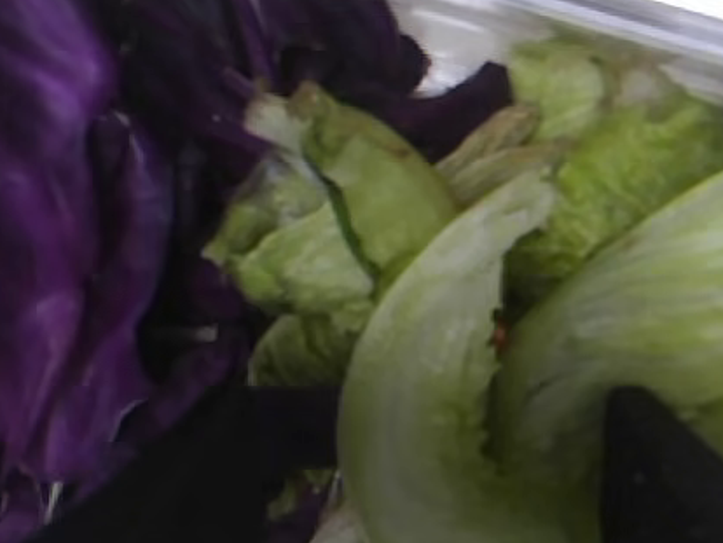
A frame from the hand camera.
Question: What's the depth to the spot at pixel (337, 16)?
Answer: Its depth is about 131 mm.

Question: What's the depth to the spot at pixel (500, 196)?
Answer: Its depth is about 120 mm.

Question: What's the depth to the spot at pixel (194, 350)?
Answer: Its depth is about 149 mm.

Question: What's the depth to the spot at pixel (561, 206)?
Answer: Its depth is about 123 mm.

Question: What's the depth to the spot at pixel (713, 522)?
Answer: Its depth is about 81 mm.

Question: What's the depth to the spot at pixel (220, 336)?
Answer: Its depth is about 148 mm.

